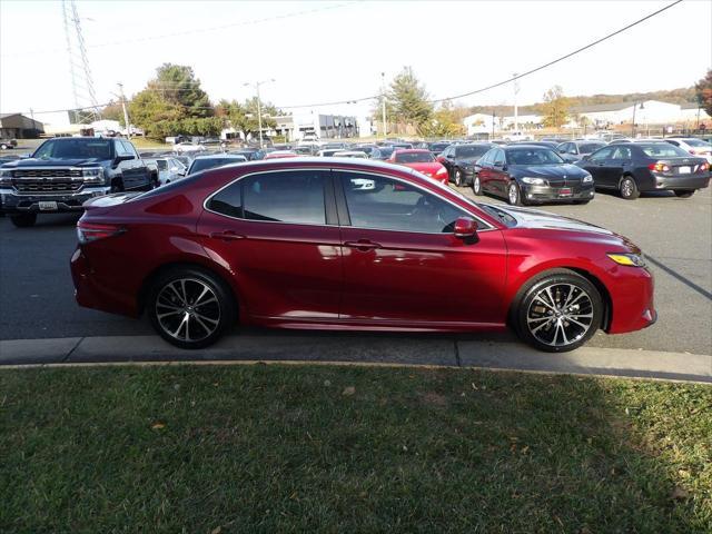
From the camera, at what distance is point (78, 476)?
9.60 ft

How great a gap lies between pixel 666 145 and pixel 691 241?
25.1 feet

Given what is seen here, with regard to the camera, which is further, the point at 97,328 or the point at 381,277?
the point at 97,328

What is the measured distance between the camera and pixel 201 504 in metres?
2.71

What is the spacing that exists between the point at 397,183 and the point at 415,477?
8.32 ft

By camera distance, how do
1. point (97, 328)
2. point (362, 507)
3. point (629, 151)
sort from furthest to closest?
point (629, 151) > point (97, 328) > point (362, 507)

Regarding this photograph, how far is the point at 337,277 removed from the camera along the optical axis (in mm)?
4539

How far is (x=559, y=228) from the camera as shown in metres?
4.75

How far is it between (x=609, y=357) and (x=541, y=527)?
2.45 metres

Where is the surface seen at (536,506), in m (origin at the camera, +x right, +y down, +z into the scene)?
(0.88, 1.16, 2.69)

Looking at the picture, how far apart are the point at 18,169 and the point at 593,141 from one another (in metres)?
23.9

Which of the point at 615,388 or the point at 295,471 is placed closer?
the point at 295,471

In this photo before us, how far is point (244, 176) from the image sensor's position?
477 cm

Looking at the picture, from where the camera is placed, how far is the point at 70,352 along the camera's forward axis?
4.79 meters

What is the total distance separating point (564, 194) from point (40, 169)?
11944 millimetres

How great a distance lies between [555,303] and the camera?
4617 mm

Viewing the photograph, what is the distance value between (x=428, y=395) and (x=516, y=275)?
4.47 ft

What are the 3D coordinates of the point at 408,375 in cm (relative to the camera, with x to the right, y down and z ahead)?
(39, 80, 407)

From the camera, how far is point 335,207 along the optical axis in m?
4.60

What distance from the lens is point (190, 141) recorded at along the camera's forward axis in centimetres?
7788

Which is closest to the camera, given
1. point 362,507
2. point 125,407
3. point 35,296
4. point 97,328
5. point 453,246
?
point 362,507

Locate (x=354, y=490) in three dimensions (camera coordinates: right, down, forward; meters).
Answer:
(-0.01, 1.13, 2.80)

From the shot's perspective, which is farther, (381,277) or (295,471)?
(381,277)
